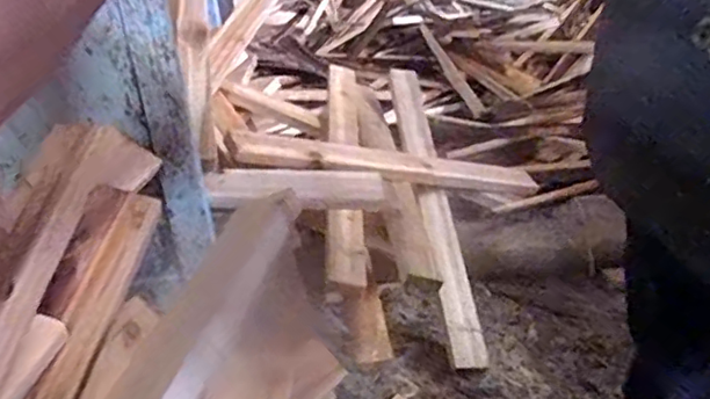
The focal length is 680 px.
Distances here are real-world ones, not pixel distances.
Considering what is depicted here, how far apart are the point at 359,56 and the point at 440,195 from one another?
0.809 metres

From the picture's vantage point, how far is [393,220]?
77.7 centimetres

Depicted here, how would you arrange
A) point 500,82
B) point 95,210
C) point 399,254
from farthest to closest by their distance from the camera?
point 500,82, point 399,254, point 95,210

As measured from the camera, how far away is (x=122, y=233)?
0.515 meters

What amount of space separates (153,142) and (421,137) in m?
0.436

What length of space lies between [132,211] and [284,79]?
99.5cm

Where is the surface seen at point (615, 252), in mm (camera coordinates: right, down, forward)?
(344, 70, 894)

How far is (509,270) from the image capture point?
909mm

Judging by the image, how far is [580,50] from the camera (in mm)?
1353

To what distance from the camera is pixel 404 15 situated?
168.9 cm

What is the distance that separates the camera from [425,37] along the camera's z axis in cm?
168.5

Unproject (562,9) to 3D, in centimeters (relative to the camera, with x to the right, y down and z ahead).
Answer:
(49.4, -45.3, 161.7)

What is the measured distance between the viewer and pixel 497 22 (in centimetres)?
172.2

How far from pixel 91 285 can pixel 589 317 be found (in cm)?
59.3

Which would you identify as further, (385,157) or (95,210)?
(385,157)

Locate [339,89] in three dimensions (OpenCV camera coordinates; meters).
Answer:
(-0.024, -0.170, 1.050)

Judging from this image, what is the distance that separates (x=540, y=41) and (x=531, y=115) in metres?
0.459

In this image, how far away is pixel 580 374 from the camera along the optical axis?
741mm

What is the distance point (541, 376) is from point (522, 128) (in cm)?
52.1

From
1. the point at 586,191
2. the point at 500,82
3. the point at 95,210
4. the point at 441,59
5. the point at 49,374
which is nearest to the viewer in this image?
the point at 49,374

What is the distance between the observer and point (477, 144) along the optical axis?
3.814ft

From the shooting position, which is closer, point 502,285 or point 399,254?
point 399,254
